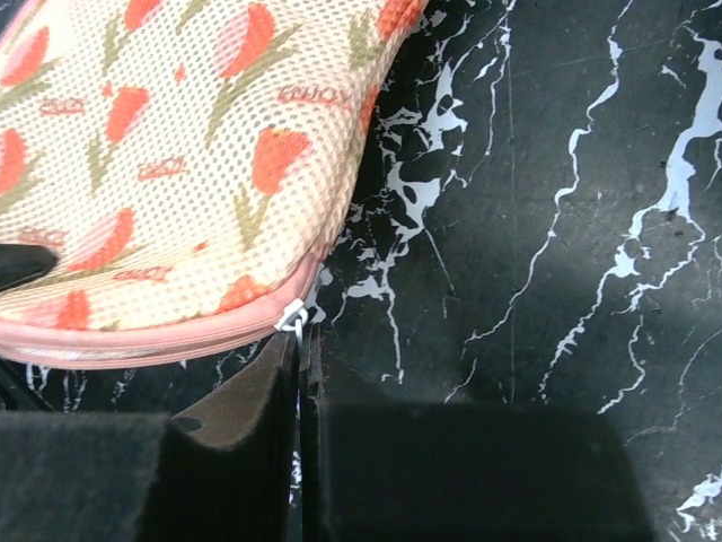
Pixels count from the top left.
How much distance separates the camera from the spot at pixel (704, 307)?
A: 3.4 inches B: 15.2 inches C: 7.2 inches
C
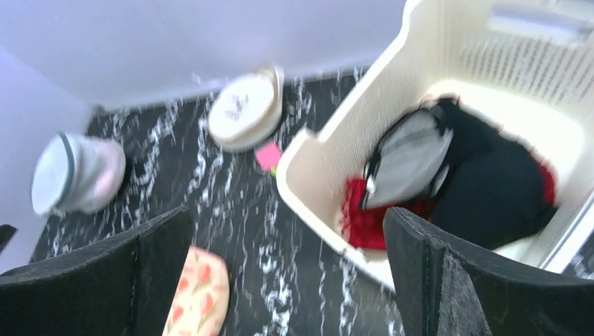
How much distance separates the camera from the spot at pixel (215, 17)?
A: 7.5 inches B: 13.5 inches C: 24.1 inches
C
